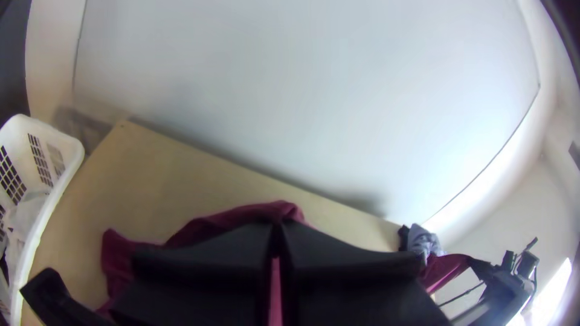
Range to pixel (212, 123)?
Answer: Close to 585mm.
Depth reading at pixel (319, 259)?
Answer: That's 49mm.
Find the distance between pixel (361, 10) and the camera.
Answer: That's 365mm.
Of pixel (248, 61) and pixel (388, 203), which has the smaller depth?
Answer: That's pixel (248, 61).
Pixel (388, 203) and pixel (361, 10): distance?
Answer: Just about 802mm.
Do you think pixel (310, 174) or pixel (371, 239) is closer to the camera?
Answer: Pixel (371, 239) sits closer.
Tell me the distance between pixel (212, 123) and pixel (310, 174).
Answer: Roughly 371mm.
